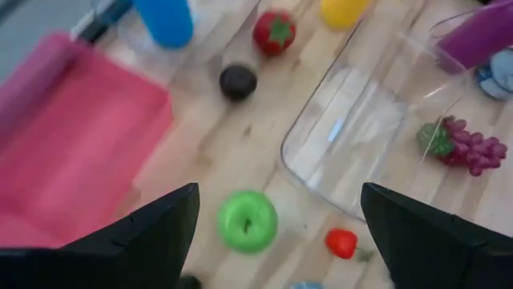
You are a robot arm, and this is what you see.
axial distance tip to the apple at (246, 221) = 0.17 metres
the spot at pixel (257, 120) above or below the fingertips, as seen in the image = above
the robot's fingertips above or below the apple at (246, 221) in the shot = above
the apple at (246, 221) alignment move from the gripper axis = 0.03 metres left; 0.14 metres down
